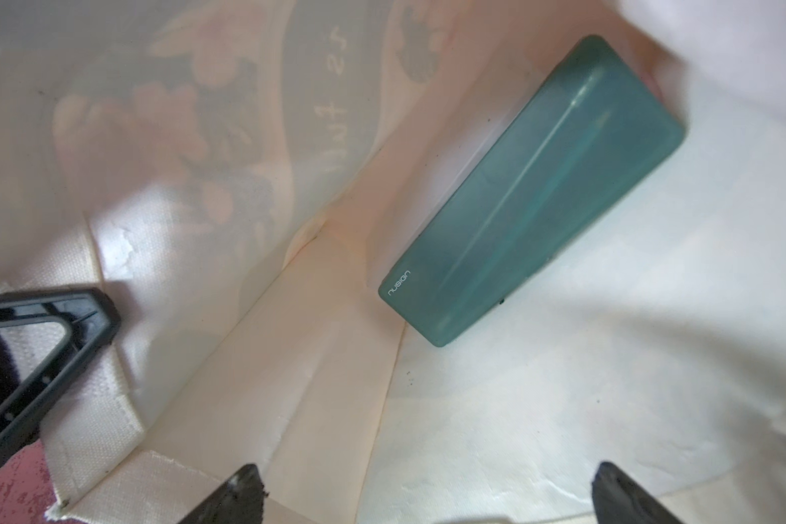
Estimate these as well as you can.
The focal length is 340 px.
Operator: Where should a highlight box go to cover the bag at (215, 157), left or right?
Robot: left
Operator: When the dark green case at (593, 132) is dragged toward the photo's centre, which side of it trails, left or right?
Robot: right
